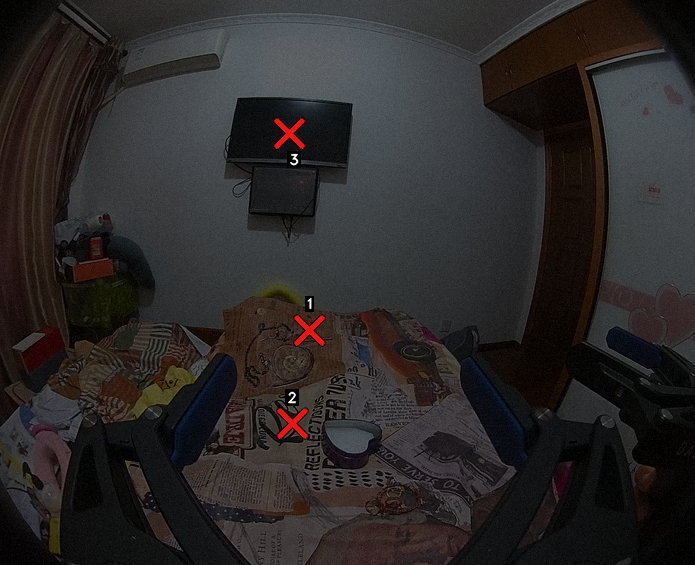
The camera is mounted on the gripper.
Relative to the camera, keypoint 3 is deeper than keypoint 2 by 0.94 metres.
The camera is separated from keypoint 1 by 0.88 metres.
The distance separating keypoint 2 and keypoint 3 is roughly 1.51 metres.
